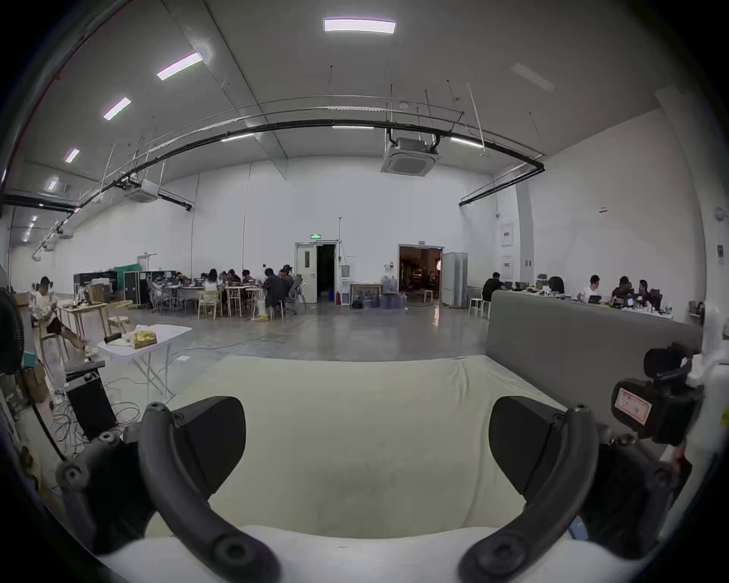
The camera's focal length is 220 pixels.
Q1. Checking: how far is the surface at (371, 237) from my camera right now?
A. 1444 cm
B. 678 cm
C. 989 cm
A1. B

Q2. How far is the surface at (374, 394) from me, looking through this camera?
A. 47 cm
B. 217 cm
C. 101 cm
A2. C

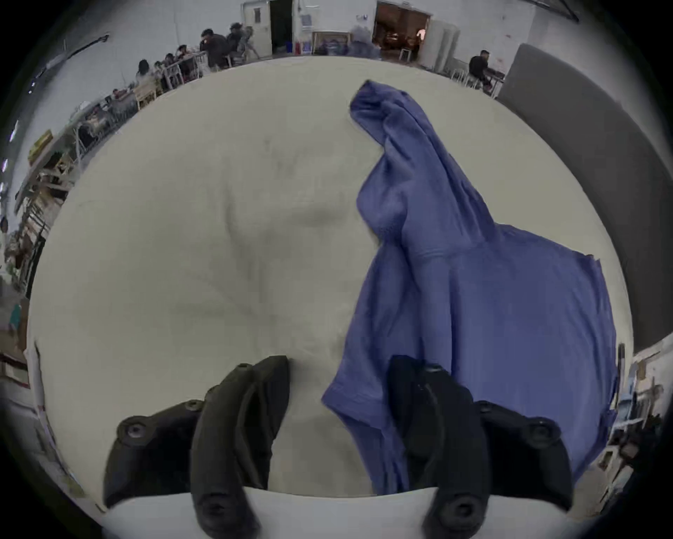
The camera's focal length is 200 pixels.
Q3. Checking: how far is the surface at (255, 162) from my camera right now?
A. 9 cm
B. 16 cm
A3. B

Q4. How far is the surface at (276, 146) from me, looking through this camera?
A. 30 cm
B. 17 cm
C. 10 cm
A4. B

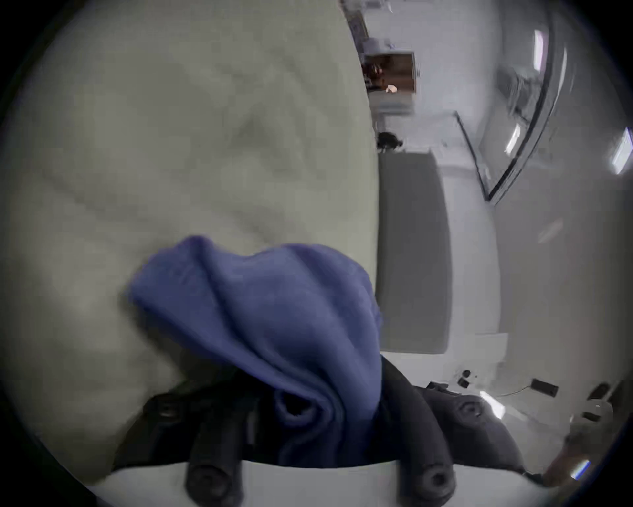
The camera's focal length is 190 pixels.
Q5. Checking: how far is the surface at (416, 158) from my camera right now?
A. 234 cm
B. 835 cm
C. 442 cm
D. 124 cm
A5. D

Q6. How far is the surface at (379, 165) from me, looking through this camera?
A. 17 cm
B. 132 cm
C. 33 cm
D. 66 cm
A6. B

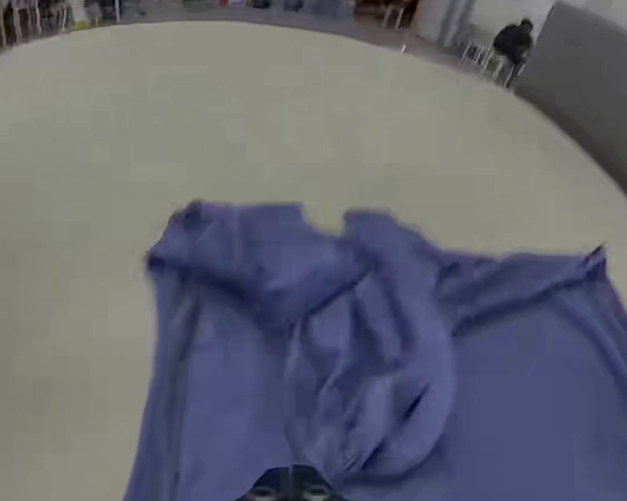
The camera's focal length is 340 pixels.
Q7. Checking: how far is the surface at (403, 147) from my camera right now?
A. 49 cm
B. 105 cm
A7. A

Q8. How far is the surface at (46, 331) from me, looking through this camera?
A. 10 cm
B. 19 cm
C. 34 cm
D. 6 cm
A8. B

